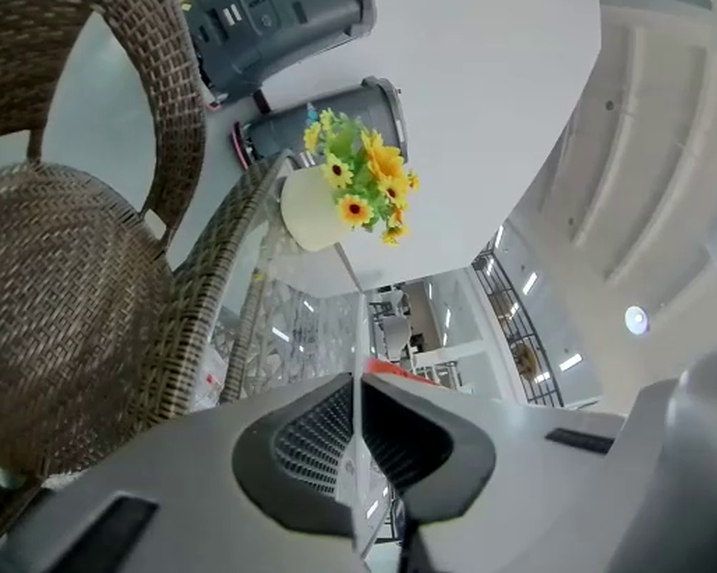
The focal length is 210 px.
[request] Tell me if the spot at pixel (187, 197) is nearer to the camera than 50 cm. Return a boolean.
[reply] True
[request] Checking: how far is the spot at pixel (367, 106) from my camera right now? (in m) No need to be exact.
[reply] 0.90 m.
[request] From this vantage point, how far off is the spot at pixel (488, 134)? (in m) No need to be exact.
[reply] 1.55 m.
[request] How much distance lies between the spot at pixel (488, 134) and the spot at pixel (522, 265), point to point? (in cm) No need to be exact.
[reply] 568 cm.
